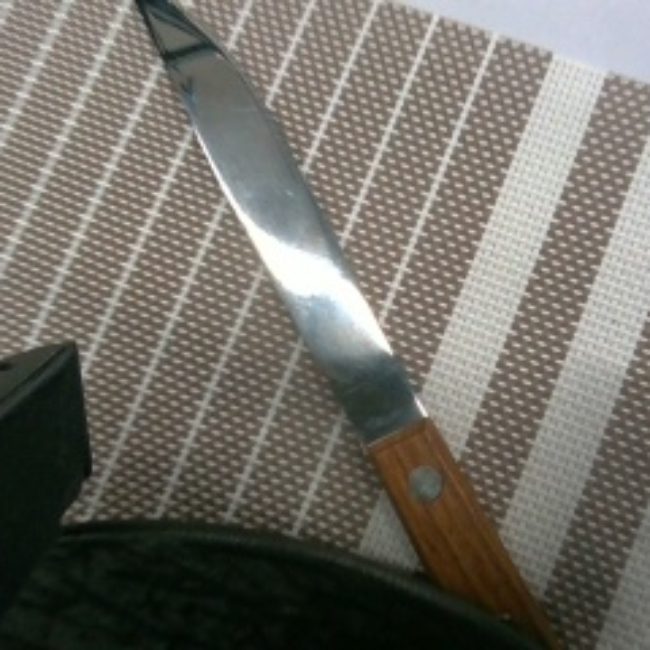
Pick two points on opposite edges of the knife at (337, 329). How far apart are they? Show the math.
True size ≈ 1.4 cm
Edge pixels: (307, 346), (368, 312)
Size in pixels = √((368 − 307)² + (346 − 312)²) = 70 px
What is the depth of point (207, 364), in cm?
11.6
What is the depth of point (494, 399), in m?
0.110
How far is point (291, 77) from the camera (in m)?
0.121
